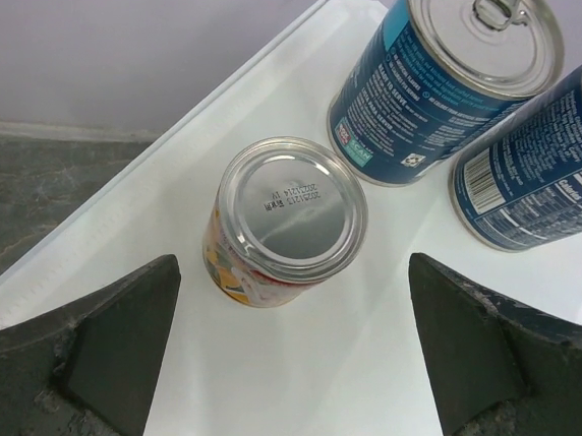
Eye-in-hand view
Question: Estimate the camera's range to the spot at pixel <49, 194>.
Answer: Approximately 0.495 metres.

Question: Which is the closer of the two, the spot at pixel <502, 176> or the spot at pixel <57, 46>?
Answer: The spot at pixel <502, 176>.

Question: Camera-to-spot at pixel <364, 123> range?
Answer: Approximately 0.226 metres.

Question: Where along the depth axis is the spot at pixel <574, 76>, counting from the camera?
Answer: Approximately 0.193 metres.

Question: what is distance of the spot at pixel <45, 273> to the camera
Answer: Approximately 0.190 metres.

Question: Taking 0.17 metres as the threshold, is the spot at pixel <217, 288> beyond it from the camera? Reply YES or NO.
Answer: YES.

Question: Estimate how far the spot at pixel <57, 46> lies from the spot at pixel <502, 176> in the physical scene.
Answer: Approximately 0.420 metres.

